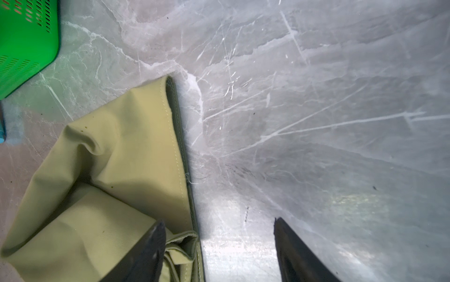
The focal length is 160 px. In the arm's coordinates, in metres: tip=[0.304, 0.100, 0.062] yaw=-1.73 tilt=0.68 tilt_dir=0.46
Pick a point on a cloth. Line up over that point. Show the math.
Cloth: pixel (108, 181)
Where the gripper would land: (242, 201)
Gap right in the image ≈ -0.160 m
Gap up in the image ≈ 0.008 m
Image right, in the arm's axes = (cos(yaw), sin(yaw)) = (cos(-1.73), sin(-1.73)) = (-0.159, -0.987)
Image up, in the arm's axes = (-sin(yaw), cos(yaw)) = (0.987, -0.159)
Move = gap right * image right + gap up * image up = -0.160 * (-0.159, -0.987) + 0.008 * (0.987, -0.159) = (0.033, 0.157) m
New position = tip + move = (0.304, 0.100) + (0.033, 0.157) = (0.337, 0.257) m
Distance to move = sqrt(0.033^2 + 0.157^2) = 0.160 m
Lined up before moving (within 0.02 m)? 0.160 >= 0.02, so no
